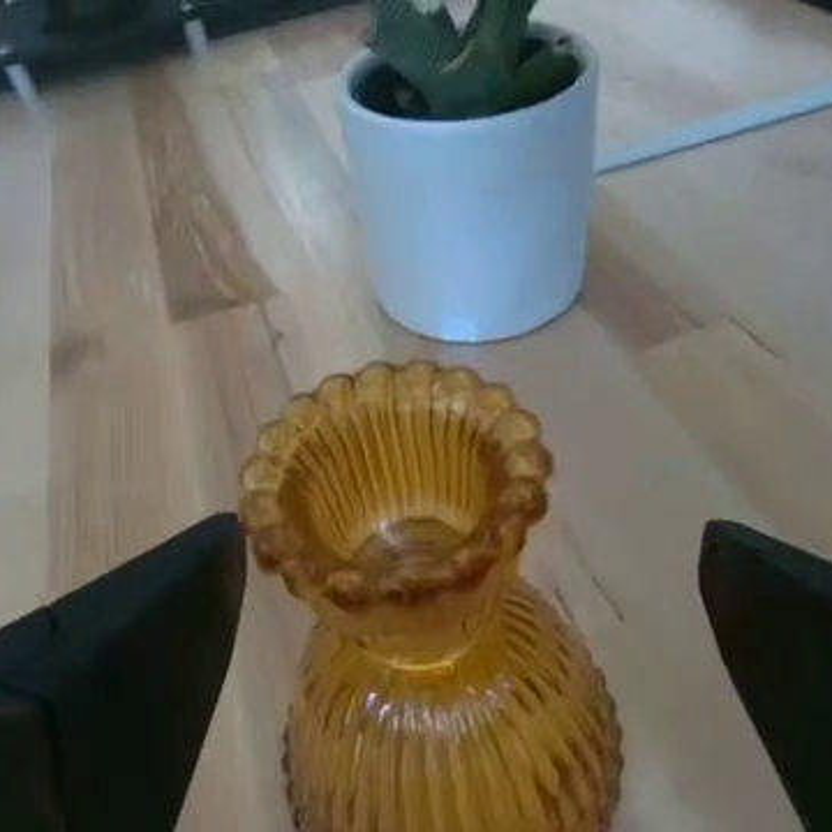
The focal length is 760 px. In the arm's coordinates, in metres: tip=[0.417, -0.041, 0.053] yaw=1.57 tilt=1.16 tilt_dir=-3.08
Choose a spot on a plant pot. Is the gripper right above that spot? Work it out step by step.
Plant pot: pixel (474, 188)
Going straight down, the gripper lands at: (477, 548)
Gap right in the image ≈ 0.008 m
Gap up in the image ≈ 0.121 m
Image right, in the arm's axes = (cos(yaw), sin(yaw)) = (cos(1.57), sin(1.57)) = (0.001, 1.000)
Image up, in the arm's axes = (-sin(yaw), cos(yaw)) = (-1.000, 0.001)
Move = gap right * image right + gap up * image up = 0.008 * (0.001, 1.000) + 0.121 * (-1.000, 0.001) = (-0.121, 0.008) m
Target = tip + move = (0.417, -0.041) + (-0.121, 0.008) = (0.296, -0.033) m
Distance to move = sqrt((-0.121)^2 + 0.008^2) = 0.121 m
Lined up (within 0.02 m)? 0.121 >= 0.02, so no
